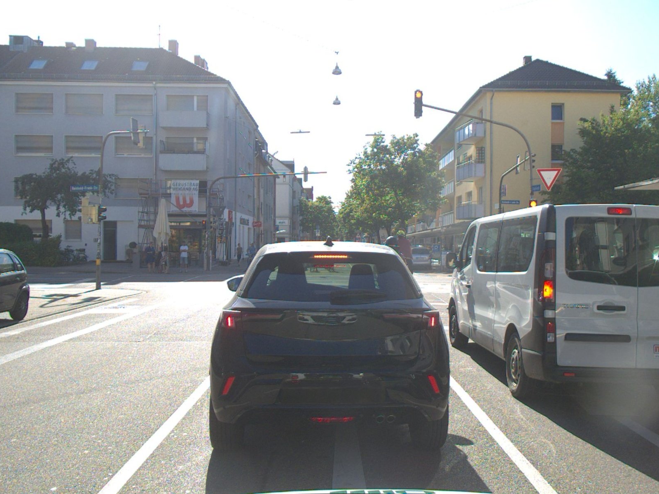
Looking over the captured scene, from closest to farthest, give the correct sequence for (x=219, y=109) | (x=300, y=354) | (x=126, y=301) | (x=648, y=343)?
(x=300, y=354)
(x=648, y=343)
(x=126, y=301)
(x=219, y=109)

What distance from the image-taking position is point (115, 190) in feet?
155

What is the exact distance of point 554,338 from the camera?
6.18m

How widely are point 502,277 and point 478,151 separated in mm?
43962

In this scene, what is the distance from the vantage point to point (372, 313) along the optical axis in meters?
4.51

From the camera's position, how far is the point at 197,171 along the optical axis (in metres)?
46.5

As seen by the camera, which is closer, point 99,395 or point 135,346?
point 99,395

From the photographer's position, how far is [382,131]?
56568 mm

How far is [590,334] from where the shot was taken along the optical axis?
6142mm

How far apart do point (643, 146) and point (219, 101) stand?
1103 inches

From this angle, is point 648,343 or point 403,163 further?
point 403,163

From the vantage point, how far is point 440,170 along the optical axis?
68194 millimetres

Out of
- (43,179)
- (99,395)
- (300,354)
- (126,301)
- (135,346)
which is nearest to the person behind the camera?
(300,354)

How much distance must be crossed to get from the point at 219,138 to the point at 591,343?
42796mm

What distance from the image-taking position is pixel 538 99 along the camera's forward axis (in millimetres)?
46791

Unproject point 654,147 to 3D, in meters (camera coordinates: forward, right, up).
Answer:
(37.57, 18.60, 5.40)

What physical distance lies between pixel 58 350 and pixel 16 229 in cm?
3524

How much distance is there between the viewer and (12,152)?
154 feet

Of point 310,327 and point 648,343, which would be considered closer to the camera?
point 310,327

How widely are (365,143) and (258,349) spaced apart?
2131 inches

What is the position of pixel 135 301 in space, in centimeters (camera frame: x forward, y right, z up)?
(1864, -538, -145)

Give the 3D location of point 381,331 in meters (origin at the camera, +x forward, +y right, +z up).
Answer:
(4.58, 0.36, -0.56)

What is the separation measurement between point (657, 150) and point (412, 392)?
138 feet
